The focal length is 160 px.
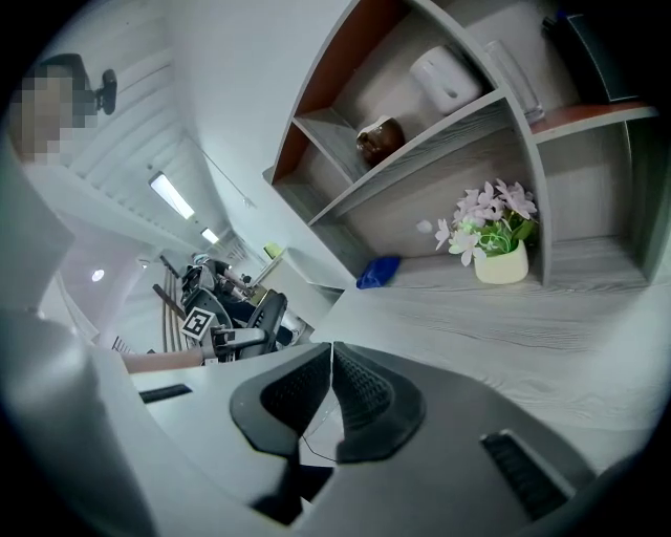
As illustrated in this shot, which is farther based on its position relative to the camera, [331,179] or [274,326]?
[331,179]

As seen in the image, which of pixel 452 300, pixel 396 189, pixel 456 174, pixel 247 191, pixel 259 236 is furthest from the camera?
pixel 259 236

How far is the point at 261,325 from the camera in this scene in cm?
32.0

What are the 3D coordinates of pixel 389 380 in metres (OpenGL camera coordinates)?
(0.025, -0.053, -0.064)

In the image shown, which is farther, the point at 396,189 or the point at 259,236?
the point at 259,236

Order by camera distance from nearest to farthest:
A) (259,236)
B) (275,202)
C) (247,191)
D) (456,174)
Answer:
(456,174) < (275,202) < (247,191) < (259,236)

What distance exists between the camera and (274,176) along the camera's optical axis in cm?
48.9

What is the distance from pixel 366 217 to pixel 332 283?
1.155m

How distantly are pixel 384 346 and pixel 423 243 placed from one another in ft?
1.144

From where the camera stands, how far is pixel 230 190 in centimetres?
155.8

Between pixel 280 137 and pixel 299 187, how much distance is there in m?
0.260

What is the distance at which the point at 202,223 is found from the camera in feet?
9.957

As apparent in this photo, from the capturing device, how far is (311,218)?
1.974ft

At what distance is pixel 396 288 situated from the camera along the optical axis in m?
0.505

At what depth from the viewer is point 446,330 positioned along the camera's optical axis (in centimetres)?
28.9

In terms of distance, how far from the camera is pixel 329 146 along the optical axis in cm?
29.7

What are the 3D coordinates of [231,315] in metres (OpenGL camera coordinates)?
(-0.863, -0.388, -1.137)

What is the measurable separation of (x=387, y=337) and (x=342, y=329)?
19.3 cm

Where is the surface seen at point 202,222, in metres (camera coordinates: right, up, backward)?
(-3.139, 1.068, -3.011)

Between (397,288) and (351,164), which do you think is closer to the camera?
(351,164)

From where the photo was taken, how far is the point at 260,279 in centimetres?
121.5

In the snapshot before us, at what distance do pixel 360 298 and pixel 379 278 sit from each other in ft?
0.382

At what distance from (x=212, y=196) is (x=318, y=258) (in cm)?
294.1
